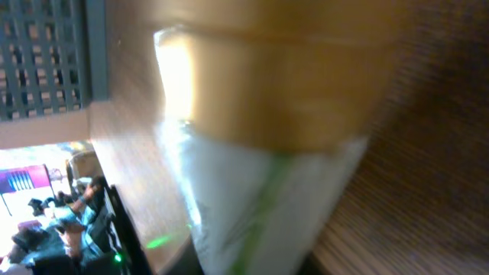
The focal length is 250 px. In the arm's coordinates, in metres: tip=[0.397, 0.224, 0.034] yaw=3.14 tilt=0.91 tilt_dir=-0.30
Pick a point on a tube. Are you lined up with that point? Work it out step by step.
Tube: pixel (252, 199)
Where the gripper would land if lowered vertically: (304, 200)
Offset right in the image ~ -0.024 m
Offset up in the image ~ -0.005 m
Image right, in the arm's axes = (cos(yaw), sin(yaw)) = (cos(3.14), sin(3.14)) = (-1.000, 0.002)
Image up, in the arm's axes = (-sin(yaw), cos(yaw)) = (-0.002, -1.000)
Move = offset right * image right + offset up * image up = -0.024 * (-1.000, 0.002) + (-0.005) * (-0.002, -1.000) = (0.024, 0.005) m
New position = tip + move = (0.397, 0.224) + (0.024, 0.005) = (0.421, 0.229) m
Length of the move = sqrt(0.024**2 + 0.005**2) = 0.025 m
Lined up (within 0.02 m)? 0.025 >= 0.02, so no
